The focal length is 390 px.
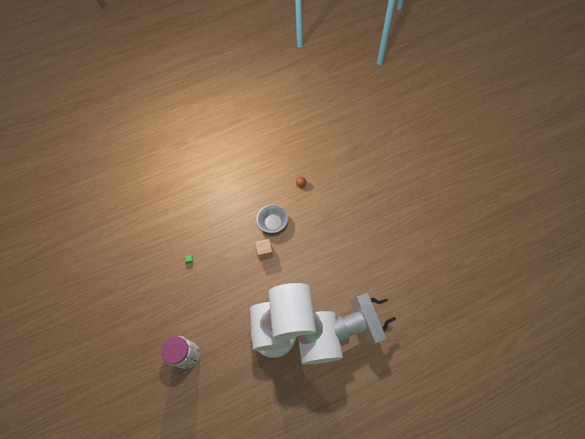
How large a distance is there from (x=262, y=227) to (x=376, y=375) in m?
0.616

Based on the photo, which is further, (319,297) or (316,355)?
(319,297)

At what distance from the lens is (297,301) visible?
0.958 metres

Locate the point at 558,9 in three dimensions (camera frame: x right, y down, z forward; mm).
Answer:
(1257, -994, 1850)

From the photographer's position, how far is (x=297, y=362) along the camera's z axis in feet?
4.015

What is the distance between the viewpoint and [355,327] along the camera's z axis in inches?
41.51

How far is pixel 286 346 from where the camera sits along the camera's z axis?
3.690 feet

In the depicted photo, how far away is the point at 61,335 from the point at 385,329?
41.02 inches

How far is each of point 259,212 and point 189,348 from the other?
1.709 feet

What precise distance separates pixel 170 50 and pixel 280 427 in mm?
1662

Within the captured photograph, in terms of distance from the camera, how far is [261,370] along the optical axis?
1218mm

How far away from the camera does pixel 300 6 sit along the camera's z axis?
1.632m

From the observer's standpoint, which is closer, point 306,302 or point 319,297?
point 306,302

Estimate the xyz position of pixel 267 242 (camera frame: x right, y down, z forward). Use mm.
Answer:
(-87, 79, 1350)

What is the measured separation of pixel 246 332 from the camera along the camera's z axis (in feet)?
4.167

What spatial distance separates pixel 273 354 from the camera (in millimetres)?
1204

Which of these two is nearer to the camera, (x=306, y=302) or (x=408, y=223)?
(x=306, y=302)

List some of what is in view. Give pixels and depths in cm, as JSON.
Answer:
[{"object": "bowl", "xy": [272, 218], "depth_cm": 143.9}, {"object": "cube", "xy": [264, 249], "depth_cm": 134.0}, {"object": "jar", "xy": [180, 352], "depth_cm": 112.0}]
